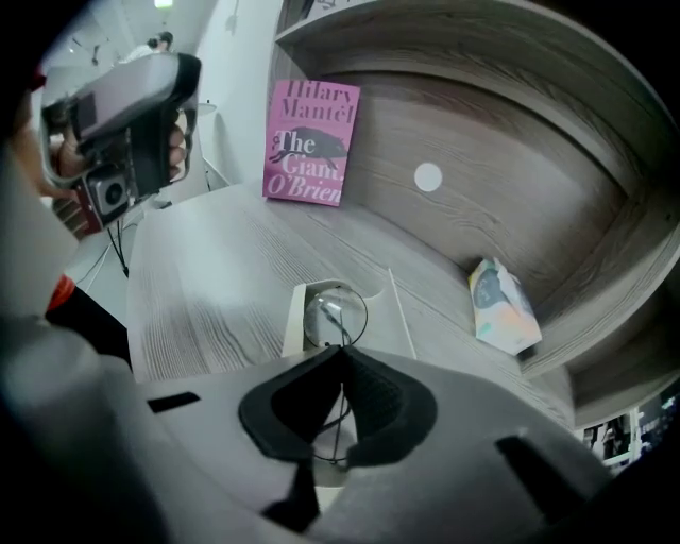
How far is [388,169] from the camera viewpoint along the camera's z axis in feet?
0.913

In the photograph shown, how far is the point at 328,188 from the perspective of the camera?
0.297m

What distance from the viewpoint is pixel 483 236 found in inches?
8.36

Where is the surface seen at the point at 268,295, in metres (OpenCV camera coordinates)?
(-0.080, 0.030, 0.165)

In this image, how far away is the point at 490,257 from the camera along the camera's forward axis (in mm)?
216

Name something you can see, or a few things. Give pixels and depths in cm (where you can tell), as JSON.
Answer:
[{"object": "open glasses case", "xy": [294, 322]}, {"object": "desk", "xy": [203, 288], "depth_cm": 15.3}]

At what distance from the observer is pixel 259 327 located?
13.9cm

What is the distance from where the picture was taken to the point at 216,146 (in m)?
1.046

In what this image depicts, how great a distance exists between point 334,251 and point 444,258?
0.688 feet

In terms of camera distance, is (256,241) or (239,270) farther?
(256,241)

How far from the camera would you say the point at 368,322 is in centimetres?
16.4

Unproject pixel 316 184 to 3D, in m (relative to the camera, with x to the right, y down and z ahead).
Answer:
(-0.050, -0.167, 0.293)

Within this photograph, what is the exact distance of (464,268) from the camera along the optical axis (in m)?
0.257

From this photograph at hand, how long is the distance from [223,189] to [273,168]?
0.185m

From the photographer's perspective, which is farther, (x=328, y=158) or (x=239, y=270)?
(x=328, y=158)

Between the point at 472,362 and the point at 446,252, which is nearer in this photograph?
the point at 472,362

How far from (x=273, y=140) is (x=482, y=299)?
43.8cm

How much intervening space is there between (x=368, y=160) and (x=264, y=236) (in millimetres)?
256
